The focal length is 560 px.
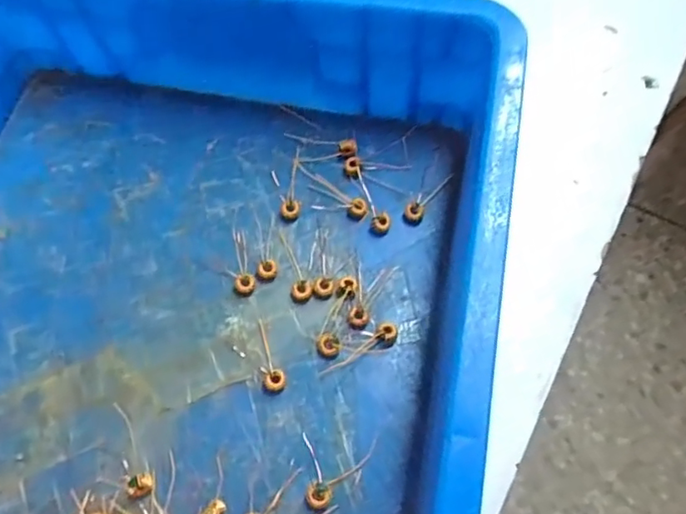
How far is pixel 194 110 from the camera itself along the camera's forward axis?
1.223 ft

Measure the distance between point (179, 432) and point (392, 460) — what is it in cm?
10.9

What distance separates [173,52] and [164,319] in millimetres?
165

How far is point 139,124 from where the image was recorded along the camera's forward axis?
1.211 feet

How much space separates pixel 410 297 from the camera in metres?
0.31

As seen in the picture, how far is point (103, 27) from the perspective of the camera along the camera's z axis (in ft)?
1.12

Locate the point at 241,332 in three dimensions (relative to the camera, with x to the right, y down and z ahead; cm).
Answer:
(-5.5, 4.1, 30.6)

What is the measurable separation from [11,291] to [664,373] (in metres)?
1.00

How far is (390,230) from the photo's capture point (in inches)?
12.86

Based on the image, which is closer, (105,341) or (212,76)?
(105,341)

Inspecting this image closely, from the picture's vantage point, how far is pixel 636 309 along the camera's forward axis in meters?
1.01

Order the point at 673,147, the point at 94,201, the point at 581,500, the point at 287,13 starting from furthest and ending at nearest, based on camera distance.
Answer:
the point at 673,147 > the point at 581,500 > the point at 94,201 > the point at 287,13

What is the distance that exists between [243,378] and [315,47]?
0.19 meters

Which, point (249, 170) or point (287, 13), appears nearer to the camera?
point (287, 13)

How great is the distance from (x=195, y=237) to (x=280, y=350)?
0.286ft

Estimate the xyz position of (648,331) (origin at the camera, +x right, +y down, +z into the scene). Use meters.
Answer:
(0.543, 0.133, 1.000)

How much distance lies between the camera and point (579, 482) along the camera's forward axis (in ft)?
2.99

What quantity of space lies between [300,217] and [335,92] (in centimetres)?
8.4

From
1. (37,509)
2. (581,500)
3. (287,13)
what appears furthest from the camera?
(581,500)

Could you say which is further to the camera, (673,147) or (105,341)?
(673,147)

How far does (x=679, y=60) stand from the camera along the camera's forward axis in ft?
1.24

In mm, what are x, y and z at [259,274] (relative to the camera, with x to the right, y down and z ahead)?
(-47, 10, 313)

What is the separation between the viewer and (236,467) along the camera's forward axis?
0.915 feet
